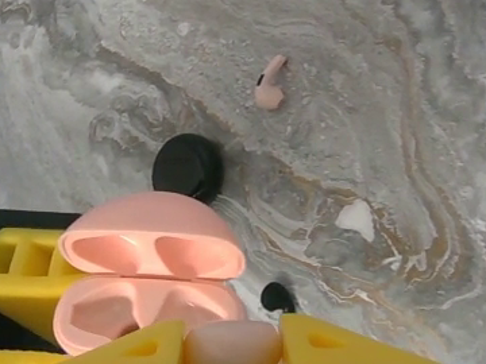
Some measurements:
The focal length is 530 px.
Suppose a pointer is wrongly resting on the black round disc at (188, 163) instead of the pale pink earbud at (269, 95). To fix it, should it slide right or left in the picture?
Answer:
Right
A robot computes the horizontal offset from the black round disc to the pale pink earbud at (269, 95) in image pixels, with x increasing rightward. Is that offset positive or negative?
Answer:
Positive
